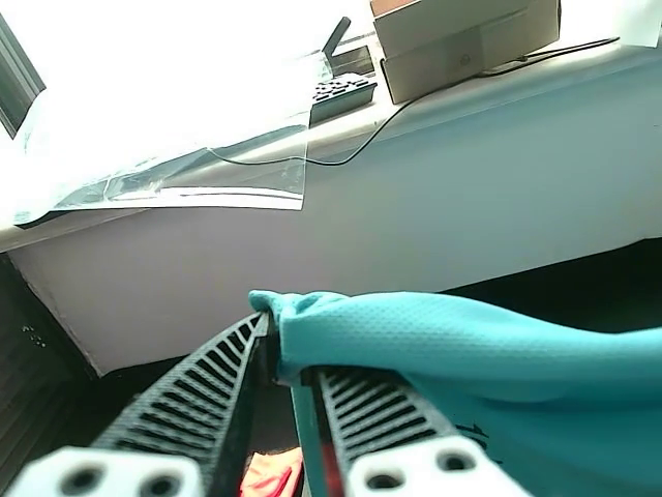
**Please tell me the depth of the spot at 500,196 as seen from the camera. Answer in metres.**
Maybe 0.52 m.

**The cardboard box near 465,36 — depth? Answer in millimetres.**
Around 453 mm.

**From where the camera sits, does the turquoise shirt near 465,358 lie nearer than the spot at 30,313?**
Yes.

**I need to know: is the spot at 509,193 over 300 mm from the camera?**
Yes.

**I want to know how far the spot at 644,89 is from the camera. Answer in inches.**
It's 18 in away.

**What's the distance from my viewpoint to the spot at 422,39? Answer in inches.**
About 18 in from the camera.

